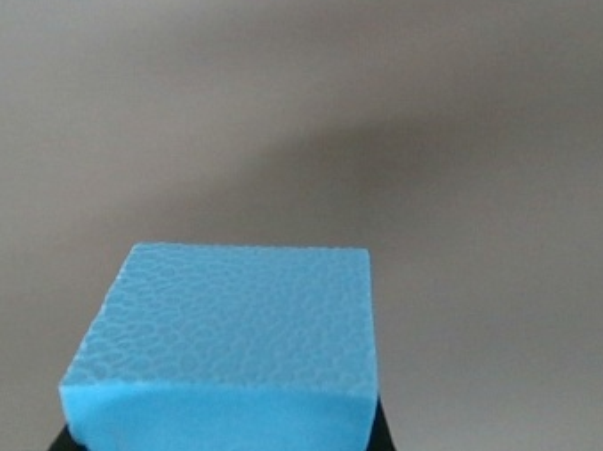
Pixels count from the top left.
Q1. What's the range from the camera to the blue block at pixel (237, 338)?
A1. About 5.6 inches

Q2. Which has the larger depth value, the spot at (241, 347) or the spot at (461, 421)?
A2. The spot at (461, 421)

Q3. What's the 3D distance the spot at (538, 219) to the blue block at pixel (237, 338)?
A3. About 9.8 inches

